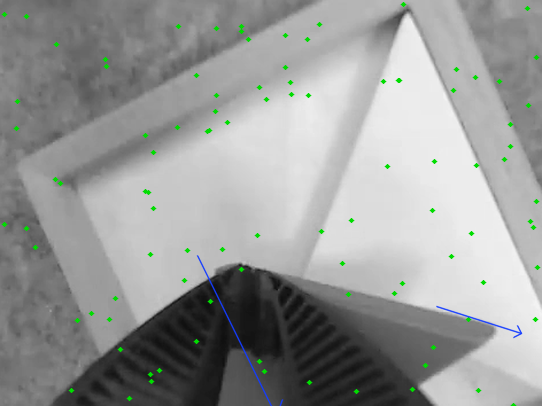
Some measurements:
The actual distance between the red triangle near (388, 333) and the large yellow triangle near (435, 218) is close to 30 mm.
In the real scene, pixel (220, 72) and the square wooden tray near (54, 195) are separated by 59 mm, point to point.
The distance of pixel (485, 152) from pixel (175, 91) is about 76 mm.
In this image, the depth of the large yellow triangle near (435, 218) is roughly 117 mm.
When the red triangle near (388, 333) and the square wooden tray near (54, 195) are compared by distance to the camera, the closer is the red triangle.
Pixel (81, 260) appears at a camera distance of 147 mm.
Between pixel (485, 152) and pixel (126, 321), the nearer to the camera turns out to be pixel (485, 152).
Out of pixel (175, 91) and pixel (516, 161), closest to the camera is pixel (516, 161).
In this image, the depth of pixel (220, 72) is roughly 128 mm.
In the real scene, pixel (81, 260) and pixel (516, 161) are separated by 115 mm, point to point.
